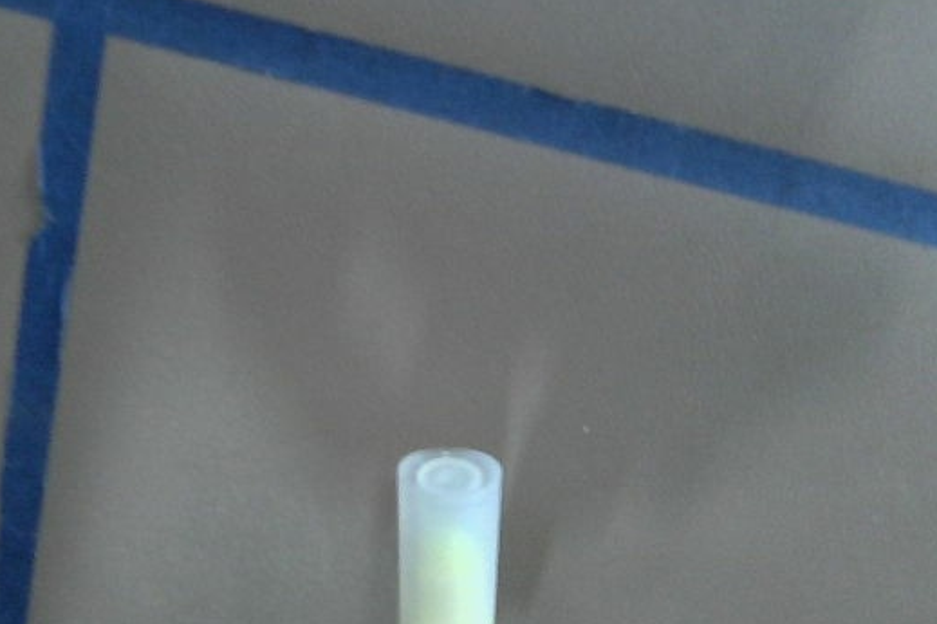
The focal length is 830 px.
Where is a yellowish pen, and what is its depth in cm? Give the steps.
Pixel: (448, 487)
Opposite edges: (399, 619), (493, 619)
Span in pixels = 493 − 399 = 94 px
Actual span ≈ 1.7 cm
Depth = focal length × actual span / span in pixels = 830 × 1.7 / 94 = 15.0 cm
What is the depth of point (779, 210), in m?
0.172
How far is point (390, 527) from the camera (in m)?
0.194
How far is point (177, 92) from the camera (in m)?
0.168
